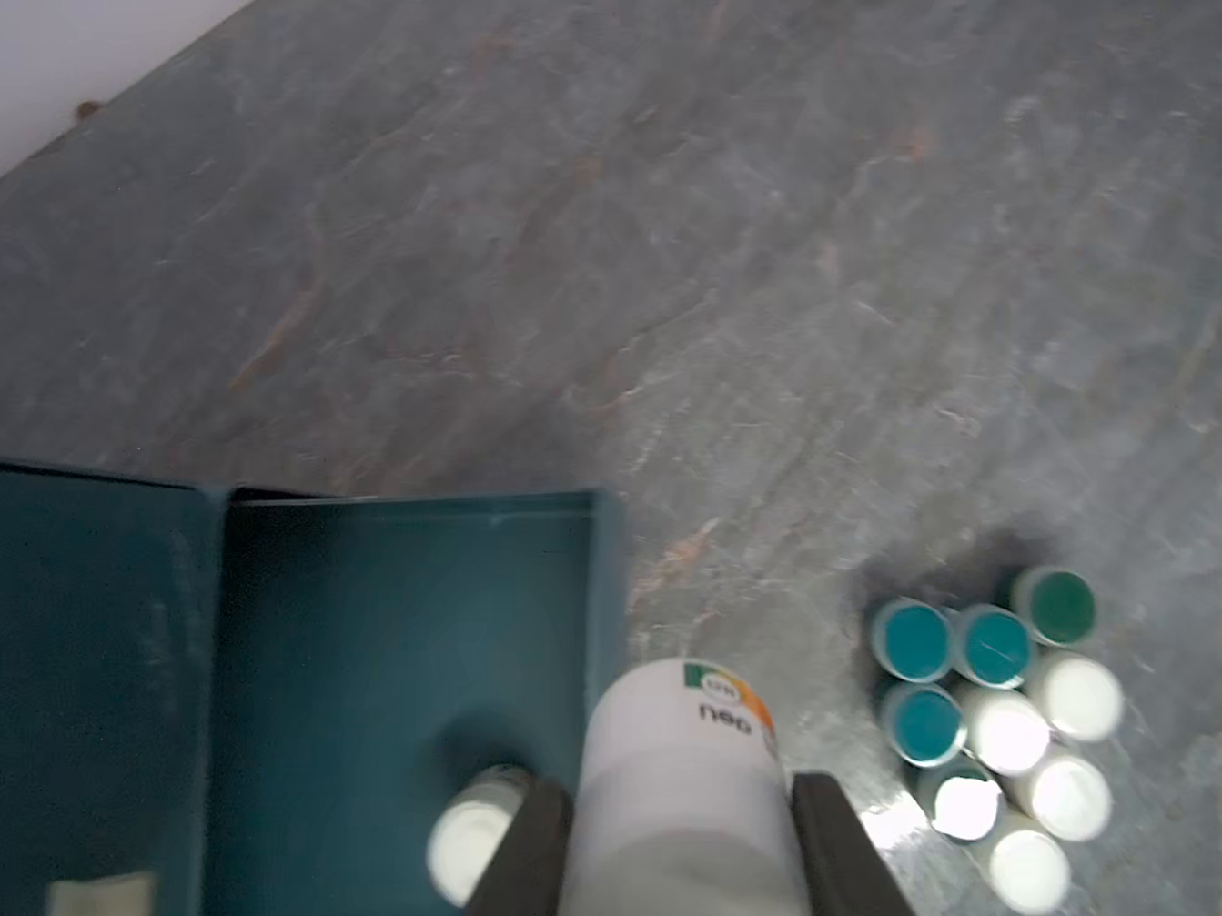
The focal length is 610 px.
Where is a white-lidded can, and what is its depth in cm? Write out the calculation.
Position in the image: (1058, 793)
Opposite edges: (1041, 823), (1088, 761)
Size in the image = √((1088 - 1041)² + (823 - 761)²) = 78 px
Physical size ≈ 3.3 cm
Depth = focal length × physical size / size in the image = 610 × 3.3 / 78 = 25.8 cm
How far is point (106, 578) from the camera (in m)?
0.165
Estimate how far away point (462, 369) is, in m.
0.339
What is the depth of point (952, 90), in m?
0.333
